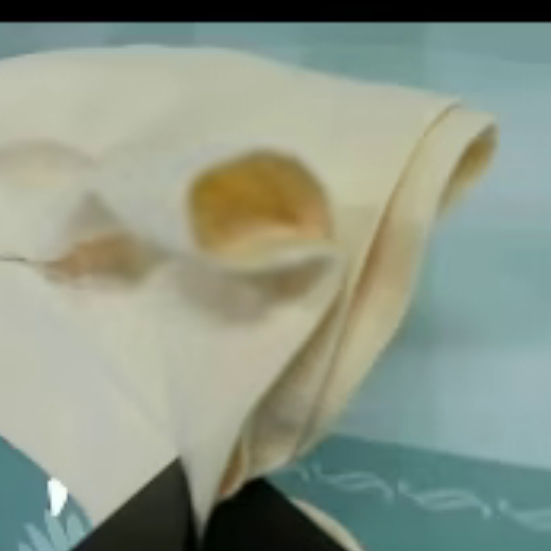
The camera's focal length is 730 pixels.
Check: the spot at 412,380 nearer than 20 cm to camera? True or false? false
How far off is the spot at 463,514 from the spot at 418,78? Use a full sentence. The estimated distance from the spot at 463,514 to the spot at 418,78 is 15 cm.
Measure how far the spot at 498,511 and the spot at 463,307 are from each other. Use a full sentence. Measured point to point, the spot at 498,511 and the spot at 463,307 are 7 cm apart.
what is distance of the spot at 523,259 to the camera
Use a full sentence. The camera sees the spot at 523,259 at a depth of 23 cm.
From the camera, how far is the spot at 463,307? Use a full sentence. The range from the camera to the spot at 463,307 is 25 cm.
